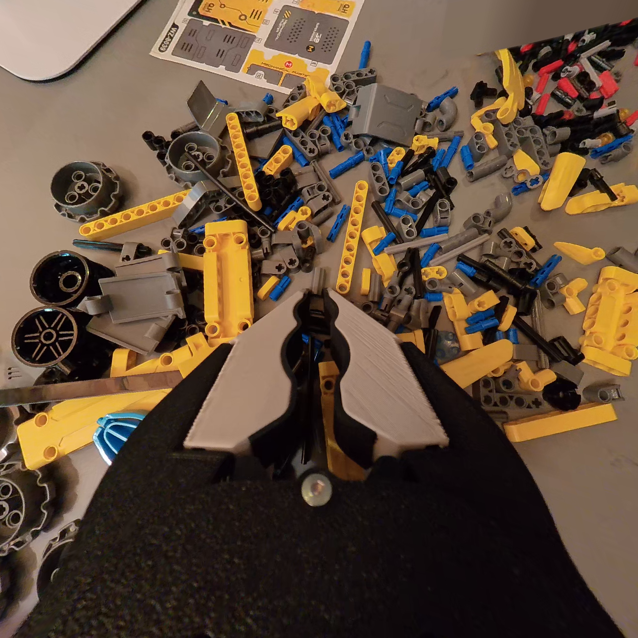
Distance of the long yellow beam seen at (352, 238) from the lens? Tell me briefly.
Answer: Close to 16.0 cm.
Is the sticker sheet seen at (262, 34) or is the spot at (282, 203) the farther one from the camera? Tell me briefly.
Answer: That would be the sticker sheet seen at (262, 34).
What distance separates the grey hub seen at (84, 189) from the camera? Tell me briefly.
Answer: About 15.6 cm.
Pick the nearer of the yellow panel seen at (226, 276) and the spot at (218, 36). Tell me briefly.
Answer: Pretty sure it's the yellow panel seen at (226, 276).
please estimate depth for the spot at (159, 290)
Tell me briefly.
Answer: Depth: 14.4 cm.
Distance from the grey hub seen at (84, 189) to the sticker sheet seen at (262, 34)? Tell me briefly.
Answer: The distance is about 16.4 cm.
